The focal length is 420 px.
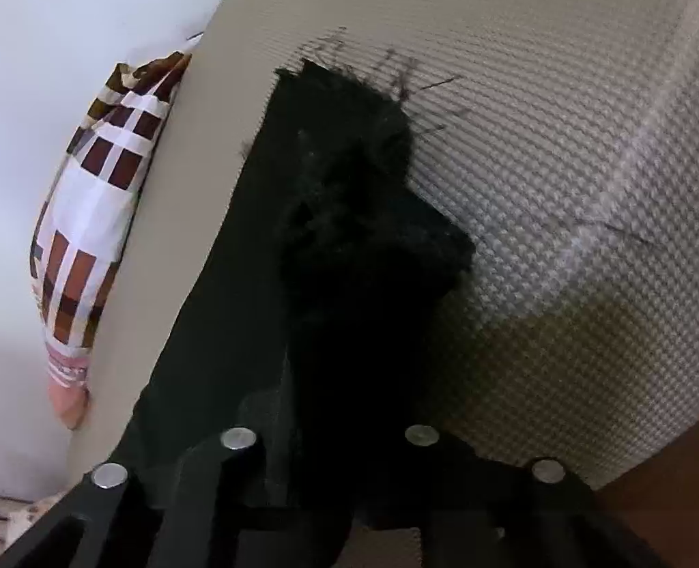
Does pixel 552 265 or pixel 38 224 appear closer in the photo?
pixel 552 265

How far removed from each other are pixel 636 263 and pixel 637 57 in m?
0.052

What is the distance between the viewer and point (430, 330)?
0.116 m

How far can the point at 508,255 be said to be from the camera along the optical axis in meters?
0.100

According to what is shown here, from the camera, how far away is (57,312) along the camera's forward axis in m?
0.493

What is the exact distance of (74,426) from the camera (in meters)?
0.679

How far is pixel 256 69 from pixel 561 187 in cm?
23.7

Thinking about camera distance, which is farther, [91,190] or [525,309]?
[91,190]

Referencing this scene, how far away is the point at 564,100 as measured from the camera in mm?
89

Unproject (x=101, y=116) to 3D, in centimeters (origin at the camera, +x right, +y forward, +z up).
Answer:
(-37.0, 50.5, 24.5)

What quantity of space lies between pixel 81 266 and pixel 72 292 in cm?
4.4

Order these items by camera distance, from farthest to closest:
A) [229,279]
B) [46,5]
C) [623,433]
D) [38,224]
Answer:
[38,224]
[46,5]
[229,279]
[623,433]

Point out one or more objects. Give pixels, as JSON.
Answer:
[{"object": "black pants", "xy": [358, 208]}]

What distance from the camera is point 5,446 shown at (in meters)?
0.829

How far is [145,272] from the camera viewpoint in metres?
0.374

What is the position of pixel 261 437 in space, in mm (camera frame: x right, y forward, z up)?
(-19, 85, -34)

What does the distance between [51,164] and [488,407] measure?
71.6 centimetres

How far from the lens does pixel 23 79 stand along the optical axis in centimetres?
43.4
